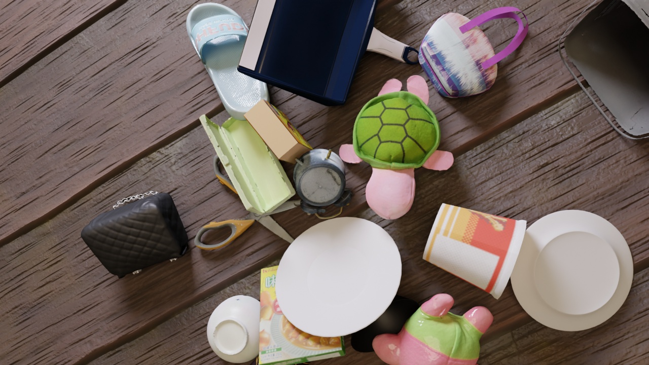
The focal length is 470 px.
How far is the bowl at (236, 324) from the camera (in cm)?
80.0
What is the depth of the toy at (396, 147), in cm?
75.1
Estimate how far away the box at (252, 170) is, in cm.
78.4
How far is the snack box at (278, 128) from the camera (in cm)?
76.4
